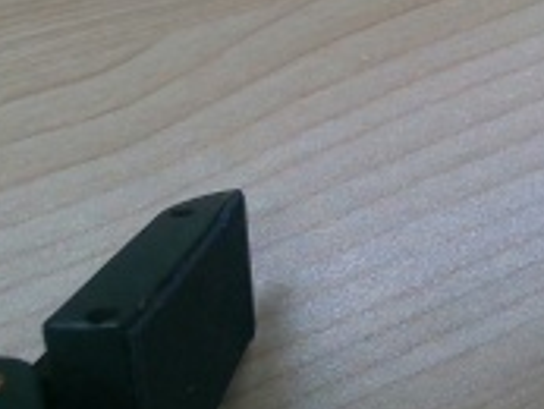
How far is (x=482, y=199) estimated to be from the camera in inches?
4.60

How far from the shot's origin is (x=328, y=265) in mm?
117

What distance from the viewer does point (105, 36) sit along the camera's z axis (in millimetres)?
147

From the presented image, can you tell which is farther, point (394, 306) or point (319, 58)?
point (319, 58)

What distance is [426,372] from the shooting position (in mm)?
106

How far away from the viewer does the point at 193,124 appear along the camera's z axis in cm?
13.4

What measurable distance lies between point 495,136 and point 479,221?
0.018 m

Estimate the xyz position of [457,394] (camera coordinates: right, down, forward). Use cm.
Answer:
(2.9, 3.0, 10.4)

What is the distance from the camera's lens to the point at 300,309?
115mm

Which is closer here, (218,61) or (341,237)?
(341,237)

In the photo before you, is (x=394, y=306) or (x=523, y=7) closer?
(x=394, y=306)

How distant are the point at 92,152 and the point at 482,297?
2.97 inches

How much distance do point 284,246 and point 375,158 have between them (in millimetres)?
23

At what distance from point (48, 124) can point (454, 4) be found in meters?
0.082

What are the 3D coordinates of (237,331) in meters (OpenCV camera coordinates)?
(-0.004, 0.017, 0.092)

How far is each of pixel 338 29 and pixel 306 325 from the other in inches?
2.40

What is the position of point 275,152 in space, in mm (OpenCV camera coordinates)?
(1, -9, 128)

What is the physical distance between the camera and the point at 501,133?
0.122m

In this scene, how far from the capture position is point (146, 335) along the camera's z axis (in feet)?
0.219

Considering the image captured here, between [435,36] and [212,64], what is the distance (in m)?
0.045

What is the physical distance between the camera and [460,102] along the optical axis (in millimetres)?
126
